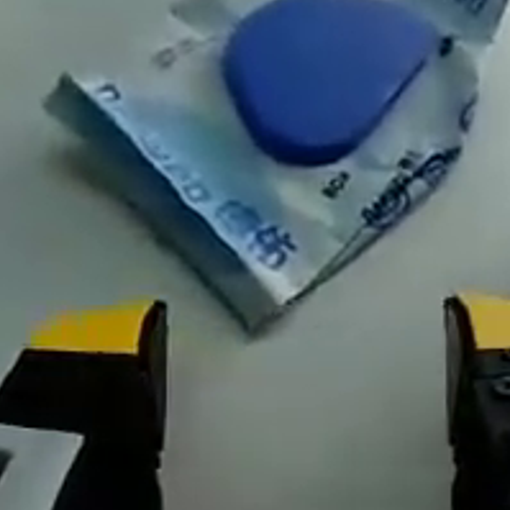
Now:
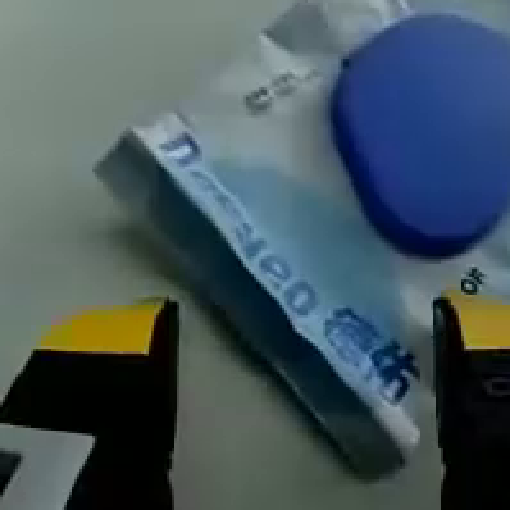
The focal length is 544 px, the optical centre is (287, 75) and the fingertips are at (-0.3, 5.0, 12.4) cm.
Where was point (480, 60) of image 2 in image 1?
[353, 19]
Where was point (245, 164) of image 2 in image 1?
[155, 102]
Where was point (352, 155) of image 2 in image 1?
[240, 94]
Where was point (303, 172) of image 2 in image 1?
[200, 108]
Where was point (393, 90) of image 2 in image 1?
[276, 46]
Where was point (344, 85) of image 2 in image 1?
[234, 44]
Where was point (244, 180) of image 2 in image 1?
[154, 113]
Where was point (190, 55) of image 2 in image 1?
[116, 34]
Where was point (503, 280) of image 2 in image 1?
[368, 179]
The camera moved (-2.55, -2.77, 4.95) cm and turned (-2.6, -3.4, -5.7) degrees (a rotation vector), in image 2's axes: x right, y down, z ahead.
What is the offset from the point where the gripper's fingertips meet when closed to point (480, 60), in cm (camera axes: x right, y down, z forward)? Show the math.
Same point in image 1: (353, 19)
Lens distortion: too large to triangulate
Depth by eye ≈ 19.7 cm
Right of the camera ≈ 7.3 cm
Down from the camera ≈ -0.6 cm
Offset = (right, down, depth) - fingertips = (7.3, -0.6, 19.7) - (-0.3, 5.0, 12.4) = (7.6, -5.6, 7.3) cm
Between the fingers? no
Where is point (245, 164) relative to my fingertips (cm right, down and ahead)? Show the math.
Same point in image 1: (155, 102)
Lens distortion: small
With the camera's turn undone = (155, 102) rotated by (2.6, 3.4, 5.7) degrees = (188, 66)
Disparity in y = 66 - 164 = -98 px
Pixels from centre = 66 - 75 = -9 px
Depth = (focal length · move down - pixels from centre · move ahead) / disparity = (544 · (-2.77) - (-9) · 4.95) / (-98) = (-1506.88 - (-44.55)) / (-98) = -1462.33 / (-98) = 14.9 cm
Right of the camera = (x - centre x) · depth / focal length = (245 - 287) · 14.9 / 544 = -1.2 cm
Down from the camera = (y - centre y) · depth / focal length = (164 - 75) · 14.9 / 544 = 2.4 cm
Offset = (right, down, depth) - fingertips = (-1.2, 2.4, 14.9) - (-0.3, 5.0, 12.4) = (-0.9, -2.6, 2.5) cm
Between the fingers? no
